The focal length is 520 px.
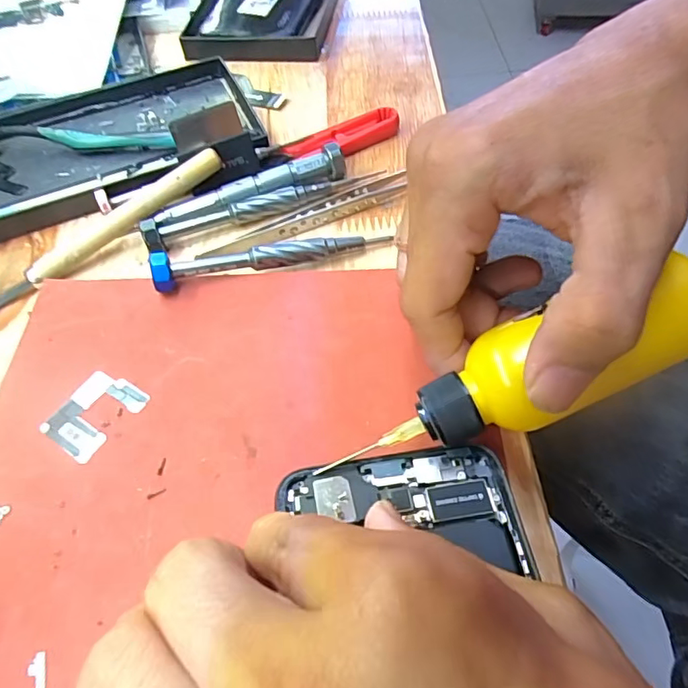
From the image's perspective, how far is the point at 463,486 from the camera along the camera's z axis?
0.175 m

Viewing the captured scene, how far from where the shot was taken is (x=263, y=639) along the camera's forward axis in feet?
0.282

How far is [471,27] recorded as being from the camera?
1.689 meters

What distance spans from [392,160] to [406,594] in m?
0.260

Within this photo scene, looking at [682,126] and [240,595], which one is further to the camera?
[682,126]

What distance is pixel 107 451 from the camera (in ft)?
0.638

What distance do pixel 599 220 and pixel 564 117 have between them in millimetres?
31

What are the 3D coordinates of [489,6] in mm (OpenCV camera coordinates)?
(477, -1107, 1718)

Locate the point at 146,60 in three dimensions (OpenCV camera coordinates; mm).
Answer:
(-135, -194, 359)

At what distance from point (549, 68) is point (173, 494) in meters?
0.186

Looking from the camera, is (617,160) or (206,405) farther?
(206,405)

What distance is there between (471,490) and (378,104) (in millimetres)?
254

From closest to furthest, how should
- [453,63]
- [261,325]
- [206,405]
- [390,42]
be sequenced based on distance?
1. [206,405]
2. [261,325]
3. [390,42]
4. [453,63]

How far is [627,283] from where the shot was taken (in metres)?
0.134

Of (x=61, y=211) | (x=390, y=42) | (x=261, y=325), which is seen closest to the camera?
(x=261, y=325)

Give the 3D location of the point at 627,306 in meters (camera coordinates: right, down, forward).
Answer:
(0.072, -0.010, 0.132)

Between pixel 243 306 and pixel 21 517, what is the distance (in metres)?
0.114

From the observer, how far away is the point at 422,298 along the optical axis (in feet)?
0.546

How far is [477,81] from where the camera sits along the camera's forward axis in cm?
159.5

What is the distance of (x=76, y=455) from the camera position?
19.3 centimetres

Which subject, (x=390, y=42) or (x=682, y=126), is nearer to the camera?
(x=682, y=126)

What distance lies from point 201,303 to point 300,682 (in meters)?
0.180

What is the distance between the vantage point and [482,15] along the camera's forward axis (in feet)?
5.616
